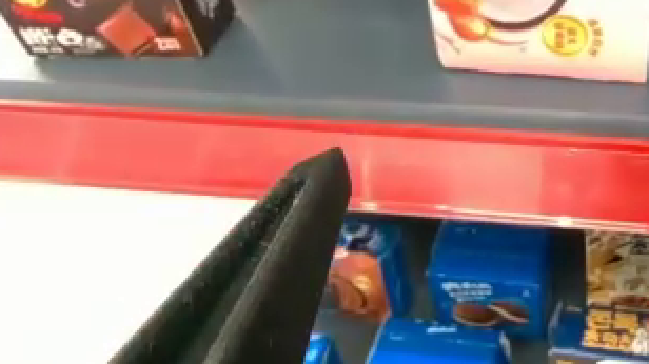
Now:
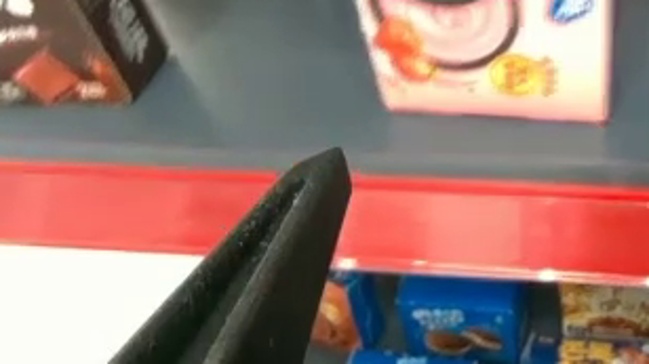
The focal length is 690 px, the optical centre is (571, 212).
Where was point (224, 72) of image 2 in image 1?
[288, 32]
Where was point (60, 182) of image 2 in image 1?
[138, 126]
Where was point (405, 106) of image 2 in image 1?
[459, 63]
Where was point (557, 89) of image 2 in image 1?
[603, 49]
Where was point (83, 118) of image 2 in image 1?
[158, 69]
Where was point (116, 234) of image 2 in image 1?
[186, 178]
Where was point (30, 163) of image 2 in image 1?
[112, 108]
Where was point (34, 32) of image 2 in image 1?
out of view
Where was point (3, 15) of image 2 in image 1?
out of view
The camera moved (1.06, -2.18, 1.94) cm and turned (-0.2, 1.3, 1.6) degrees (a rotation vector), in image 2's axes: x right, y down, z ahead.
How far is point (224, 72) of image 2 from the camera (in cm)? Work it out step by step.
Same point in image 1: (288, 32)
Lens distortion: small
With the camera's turn undone = (288, 32) rotated by (0.2, -1.3, -1.6) degrees = (264, 36)
Shift in x = 264 - 224 = 40 px
Pixels from centre = 264 - 571 = -307 px
Depth = (focal length * move right - pixels from centre * move ahead) / shift = (690 * 1.06 - (-307) * 1.94) / 40 = (731.4 - (-595.58)) / 40 = 1326.98 / 40 = 33.2 cm
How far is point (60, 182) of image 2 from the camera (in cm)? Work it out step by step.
Same point in image 1: (138, 126)
Lens distortion: too large to triangulate
Estimated depth ~ 28.9 cm
